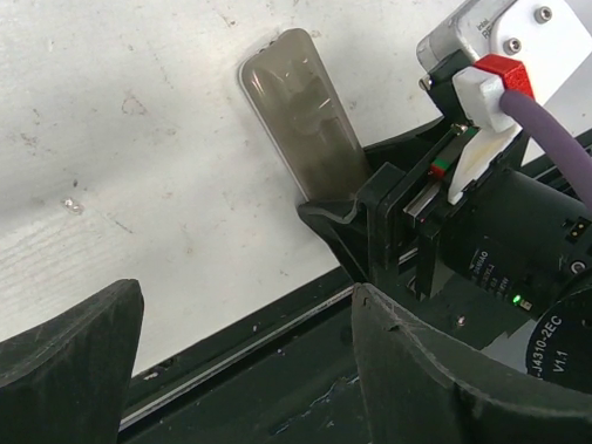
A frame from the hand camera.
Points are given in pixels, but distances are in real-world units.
1. What's the straight distance from the spot at column 21, row 396 over to the spot at column 337, row 95?
26.7 centimetres
2. Depth check: which is nearer the camera, the spot at column 35, row 57 or the spot at column 337, row 95?
The spot at column 35, row 57
3. Calculate the distance from the spot at column 35, row 57 to the spot at column 53, row 370.
19.1 centimetres
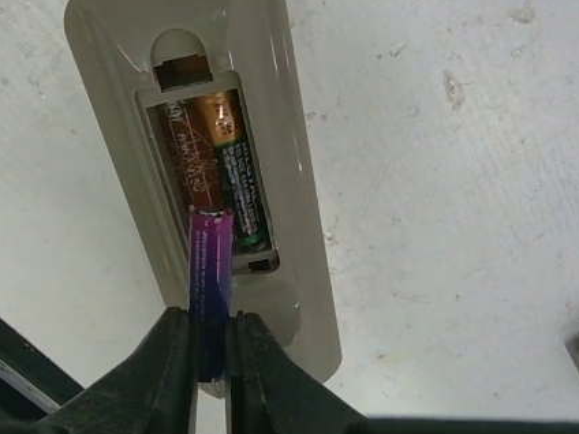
4. What's the straight distance from the spot at column 519, row 89 over to the spot at column 30, row 359?
17.9 centimetres
5. Depth check: which is nearer the camera, the spot at column 137, row 71 or the spot at column 139, row 262?
The spot at column 137, row 71
6. Calculate the distance from the spot at column 556, row 234 to the spot at column 391, row 314.
5.6 centimetres
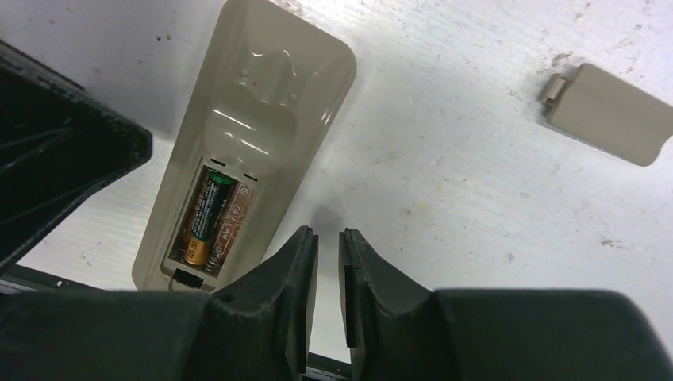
7. What's the straight distance from the spot at column 296, row 287 over to the spot at column 665, row 227?
17.4 centimetres
8. Depth check: which is nearer the camera, the spot at column 296, row 287 or the spot at column 665, row 227?
The spot at column 296, row 287
9. Calculate the distance from the spot at column 303, row 240 to the spot at column 625, row 264.
15.8 centimetres
